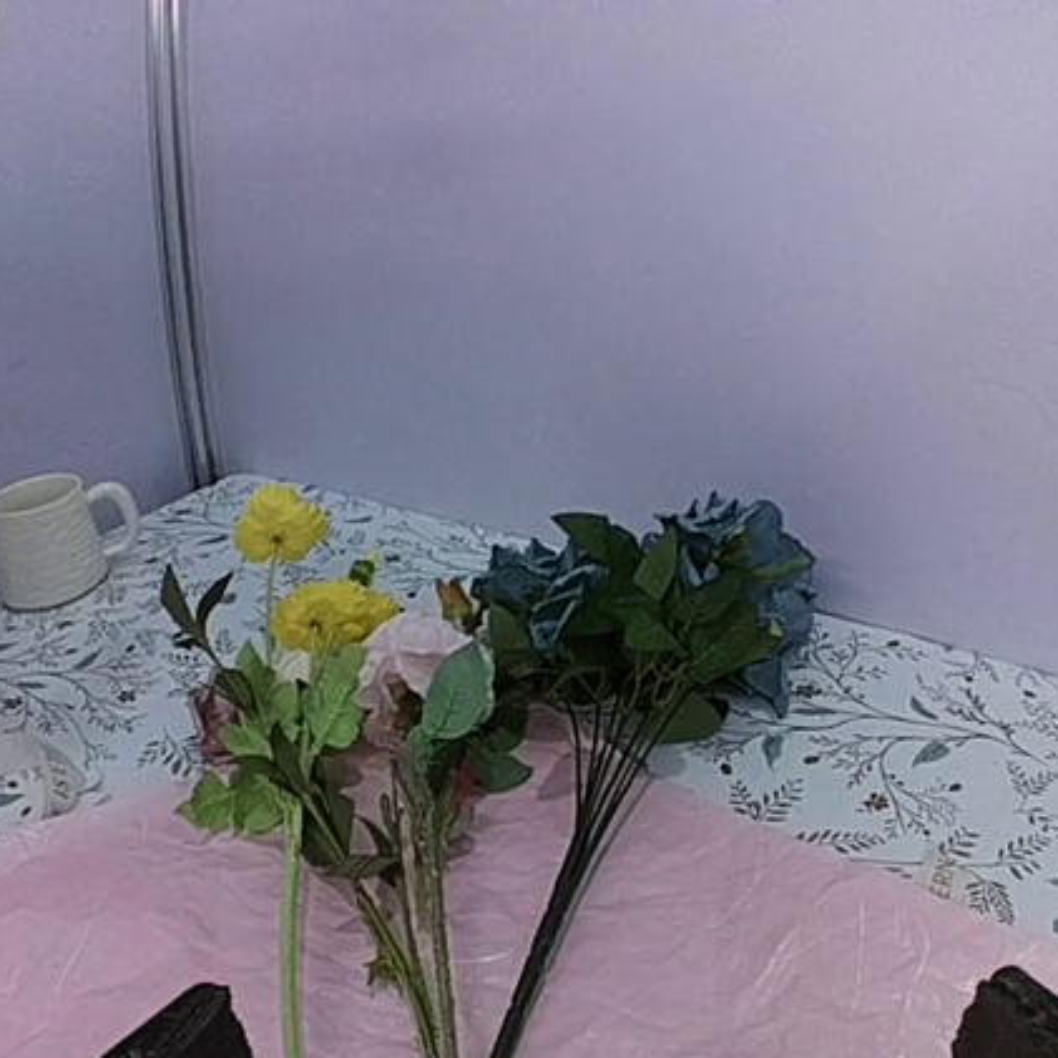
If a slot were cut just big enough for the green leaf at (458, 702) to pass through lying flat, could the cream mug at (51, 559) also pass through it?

no

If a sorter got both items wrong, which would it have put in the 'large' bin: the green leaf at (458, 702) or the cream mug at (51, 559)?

the green leaf

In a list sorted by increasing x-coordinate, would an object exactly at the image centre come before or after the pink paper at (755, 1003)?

before

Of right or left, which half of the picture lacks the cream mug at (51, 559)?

right

